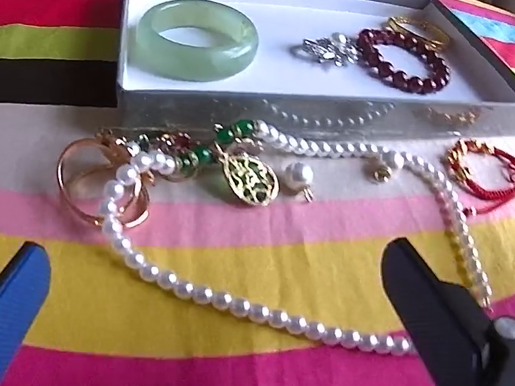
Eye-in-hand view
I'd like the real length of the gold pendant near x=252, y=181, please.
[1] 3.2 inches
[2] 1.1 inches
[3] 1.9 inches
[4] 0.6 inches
2
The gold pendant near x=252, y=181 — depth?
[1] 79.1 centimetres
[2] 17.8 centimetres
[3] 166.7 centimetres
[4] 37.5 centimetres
2
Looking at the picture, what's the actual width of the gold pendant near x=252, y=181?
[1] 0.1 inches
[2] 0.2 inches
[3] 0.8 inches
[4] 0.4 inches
3
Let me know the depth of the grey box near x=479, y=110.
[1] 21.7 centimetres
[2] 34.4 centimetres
1
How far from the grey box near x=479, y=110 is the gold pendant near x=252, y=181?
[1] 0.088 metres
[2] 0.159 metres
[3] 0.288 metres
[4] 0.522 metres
2
